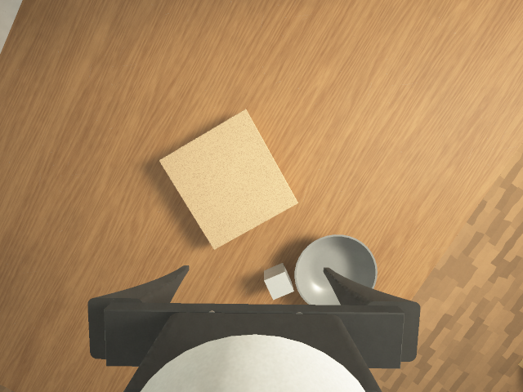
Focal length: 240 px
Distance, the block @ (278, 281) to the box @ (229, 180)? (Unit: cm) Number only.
18.3
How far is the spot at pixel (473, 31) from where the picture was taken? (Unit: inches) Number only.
14.9
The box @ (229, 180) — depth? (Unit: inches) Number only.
14.8
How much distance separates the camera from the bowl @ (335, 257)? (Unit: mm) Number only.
421
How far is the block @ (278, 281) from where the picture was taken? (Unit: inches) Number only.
15.4
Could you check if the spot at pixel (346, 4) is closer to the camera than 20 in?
yes
